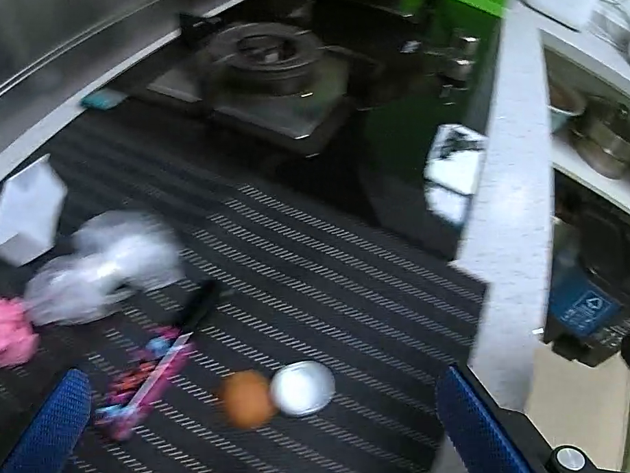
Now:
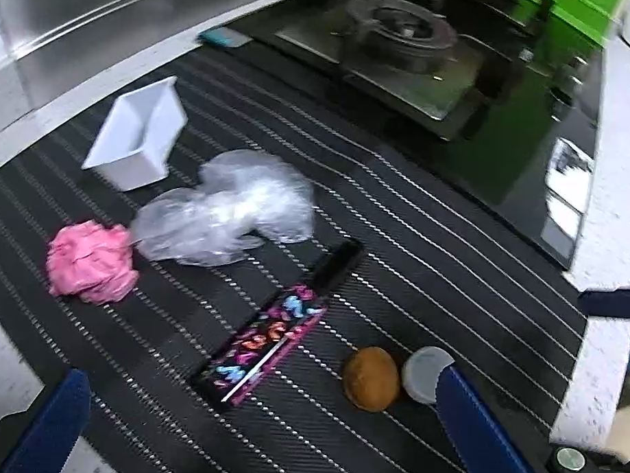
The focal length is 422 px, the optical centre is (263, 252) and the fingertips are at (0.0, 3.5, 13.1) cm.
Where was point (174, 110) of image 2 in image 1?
[51, 185]
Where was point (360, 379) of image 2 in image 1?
[235, 402]
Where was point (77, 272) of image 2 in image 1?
out of view
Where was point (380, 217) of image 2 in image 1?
[246, 246]
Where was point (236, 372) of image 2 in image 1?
[118, 410]
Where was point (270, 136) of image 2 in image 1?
[141, 191]
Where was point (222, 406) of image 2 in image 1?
[114, 441]
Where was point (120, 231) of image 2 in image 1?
[18, 303]
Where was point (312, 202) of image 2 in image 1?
[177, 247]
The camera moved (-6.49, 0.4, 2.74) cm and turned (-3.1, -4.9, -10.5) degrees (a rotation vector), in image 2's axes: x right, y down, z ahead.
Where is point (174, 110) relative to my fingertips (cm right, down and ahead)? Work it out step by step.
In image 1: (51, 185)
Lens distortion: too large to triangulate
Estimated depth ≈ 28.8 cm
Right of the camera ≈ -6.4 cm
Down from the camera ≈ -10.2 cm
Offset = (right, down, depth) − fingertips = (-6.4, -10.2, 28.8) − (0.0, 3.5, 13.1) = (-6.4, -13.7, 15.7) cm
Would the fingertips close on that exact spot? no
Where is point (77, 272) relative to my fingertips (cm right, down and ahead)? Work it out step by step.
In image 1: out of view, so can't triangulate
Estimated depth ≈ 20.9 cm
Right of the camera ≈ -9.9 cm
Down from the camera ≈ 1.1 cm
Offset = (right, down, depth) − fingertips = (-9.9, 1.1, 20.9) − (0.0, 3.5, 13.1) = (-9.9, -2.4, 7.8) cm
Would the fingertips close on that exact spot? no
